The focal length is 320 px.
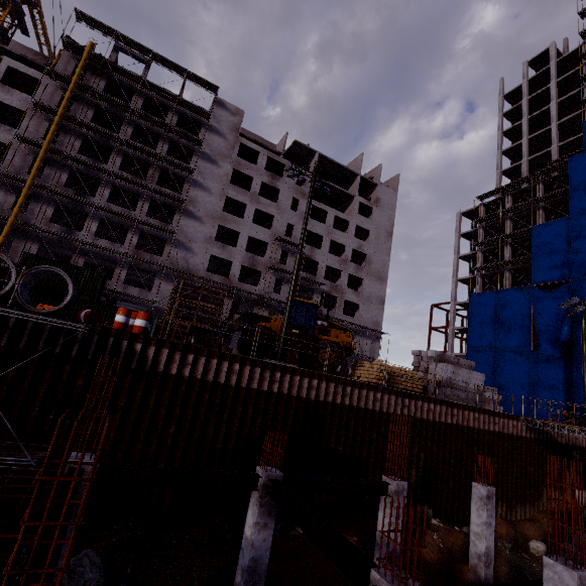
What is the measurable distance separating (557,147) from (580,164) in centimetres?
1176

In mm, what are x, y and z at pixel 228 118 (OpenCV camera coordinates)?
(-8515, -22846, 41921)

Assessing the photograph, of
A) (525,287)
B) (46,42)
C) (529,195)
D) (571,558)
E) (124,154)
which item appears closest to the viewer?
(571,558)

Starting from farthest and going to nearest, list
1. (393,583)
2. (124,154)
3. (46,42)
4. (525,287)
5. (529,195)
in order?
(46,42) → (529,195) → (525,287) → (124,154) → (393,583)

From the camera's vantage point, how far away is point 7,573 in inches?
113

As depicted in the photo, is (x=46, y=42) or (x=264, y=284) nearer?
(x=264, y=284)

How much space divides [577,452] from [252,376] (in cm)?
2715

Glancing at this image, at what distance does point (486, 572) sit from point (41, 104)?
4675 centimetres

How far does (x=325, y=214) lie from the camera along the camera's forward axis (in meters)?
49.5

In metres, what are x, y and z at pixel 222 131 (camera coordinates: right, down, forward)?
(-9.16, -20.80, 41.24)

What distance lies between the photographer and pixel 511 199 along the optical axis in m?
48.8

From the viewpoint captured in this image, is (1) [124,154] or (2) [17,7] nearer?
(1) [124,154]

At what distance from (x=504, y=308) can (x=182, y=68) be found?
50.2 metres

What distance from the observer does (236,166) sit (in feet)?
136

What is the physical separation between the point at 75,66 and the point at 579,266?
2346 inches

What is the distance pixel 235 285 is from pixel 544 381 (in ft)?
120

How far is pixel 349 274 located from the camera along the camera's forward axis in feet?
163

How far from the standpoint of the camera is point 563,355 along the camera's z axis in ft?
118

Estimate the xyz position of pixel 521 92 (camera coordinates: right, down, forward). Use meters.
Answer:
(40.55, -35.67, 58.85)

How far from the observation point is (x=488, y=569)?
12803mm

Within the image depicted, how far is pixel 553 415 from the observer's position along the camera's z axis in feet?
116

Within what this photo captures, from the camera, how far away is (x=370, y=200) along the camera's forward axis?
5412 centimetres

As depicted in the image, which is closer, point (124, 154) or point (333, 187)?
point (124, 154)
